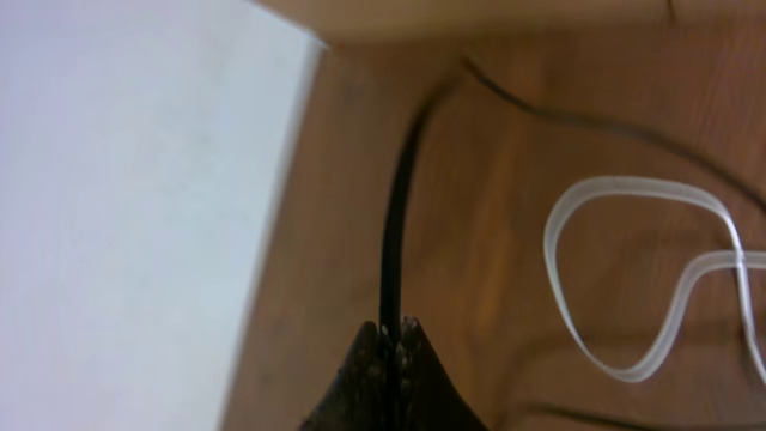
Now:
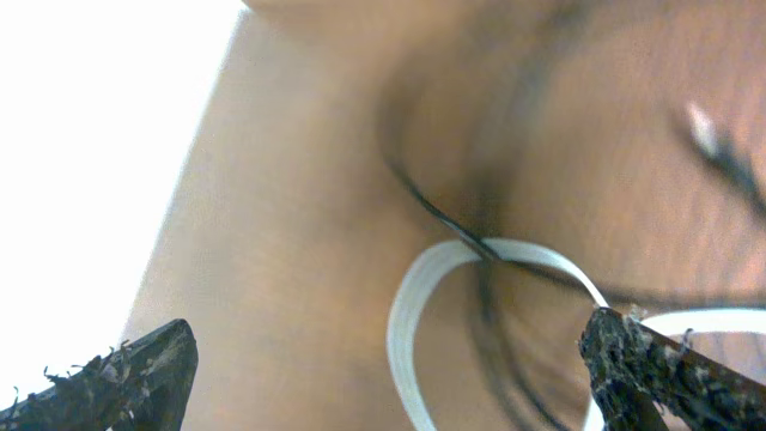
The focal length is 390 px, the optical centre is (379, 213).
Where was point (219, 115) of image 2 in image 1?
[341, 148]
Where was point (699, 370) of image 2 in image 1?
on the gripper
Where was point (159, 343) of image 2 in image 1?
on the gripper
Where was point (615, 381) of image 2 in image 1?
on the gripper
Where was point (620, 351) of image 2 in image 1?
on the gripper
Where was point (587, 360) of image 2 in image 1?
on the gripper
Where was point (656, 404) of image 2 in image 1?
on the gripper
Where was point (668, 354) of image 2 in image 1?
on the gripper
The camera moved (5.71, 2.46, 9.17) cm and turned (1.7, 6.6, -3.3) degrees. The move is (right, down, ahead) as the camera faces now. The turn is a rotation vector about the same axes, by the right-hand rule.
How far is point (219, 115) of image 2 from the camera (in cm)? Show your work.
In image 1: (341, 148)
Lens distortion: small
With the camera's turn undone = (341, 148) rotated by (-1.7, -6.6, 3.3) degrees = (299, 155)
Disparity in x = 299 - 219 = 80 px
Pixels from centre = 299 - 379 = -80 px
Depth = (focal length * move right - pixels from centre * move ahead) / disparity = (390 * 5.71 - (-80) * 9.17) / 80 = (2226.9 - (-733.6)) / 80 = 2960.5 / 80 = 37.0 cm
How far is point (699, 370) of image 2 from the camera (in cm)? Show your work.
In image 1: it moves with the camera, so can't triangulate
Estimated depth: about 6.6 cm
